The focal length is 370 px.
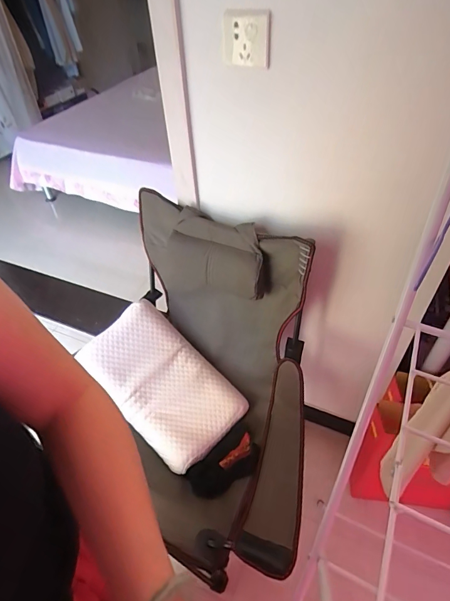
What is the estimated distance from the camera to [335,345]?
109.3 centimetres

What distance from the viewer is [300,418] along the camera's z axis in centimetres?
99.5

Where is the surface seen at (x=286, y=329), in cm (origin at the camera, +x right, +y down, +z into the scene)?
(16.6, 7.9, 101.4)

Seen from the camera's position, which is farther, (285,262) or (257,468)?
(257,468)

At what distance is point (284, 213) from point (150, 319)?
51.2 cm

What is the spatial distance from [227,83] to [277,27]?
27.6 cm

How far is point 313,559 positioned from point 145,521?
502 millimetres

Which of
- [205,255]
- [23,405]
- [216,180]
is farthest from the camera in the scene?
[216,180]

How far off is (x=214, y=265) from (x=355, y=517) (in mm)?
913

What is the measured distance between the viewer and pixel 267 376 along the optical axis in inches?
44.83

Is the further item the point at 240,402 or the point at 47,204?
the point at 47,204

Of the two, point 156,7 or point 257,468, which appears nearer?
point 156,7

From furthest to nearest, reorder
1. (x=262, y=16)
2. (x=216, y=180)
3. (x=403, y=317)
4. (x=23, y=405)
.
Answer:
(x=216, y=180), (x=262, y=16), (x=403, y=317), (x=23, y=405)

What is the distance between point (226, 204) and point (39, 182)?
5.325 feet

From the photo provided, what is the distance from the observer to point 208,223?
3.033 ft

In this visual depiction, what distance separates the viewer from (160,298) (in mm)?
1208

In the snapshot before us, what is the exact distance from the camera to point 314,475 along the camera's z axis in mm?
1264

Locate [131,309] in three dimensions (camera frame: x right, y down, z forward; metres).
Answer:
(-0.284, 0.028, 1.129)

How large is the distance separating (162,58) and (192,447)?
0.930 m

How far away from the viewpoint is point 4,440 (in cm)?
41.7

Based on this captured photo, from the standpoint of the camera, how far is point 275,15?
0.555m

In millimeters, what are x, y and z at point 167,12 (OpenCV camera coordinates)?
(-102, -513, 665)

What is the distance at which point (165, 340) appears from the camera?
1.154 metres
